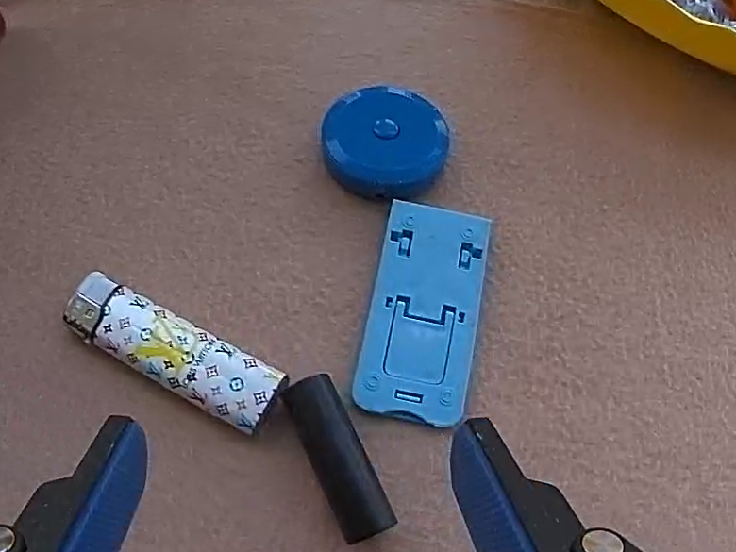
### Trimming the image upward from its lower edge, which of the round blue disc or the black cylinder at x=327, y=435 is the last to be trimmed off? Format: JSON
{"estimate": "the round blue disc"}

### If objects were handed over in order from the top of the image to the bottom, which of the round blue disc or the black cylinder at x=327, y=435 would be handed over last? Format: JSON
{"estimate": "the black cylinder"}

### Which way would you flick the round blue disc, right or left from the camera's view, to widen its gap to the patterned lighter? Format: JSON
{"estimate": "right"}

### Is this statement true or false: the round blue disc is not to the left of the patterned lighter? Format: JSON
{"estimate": "true"}

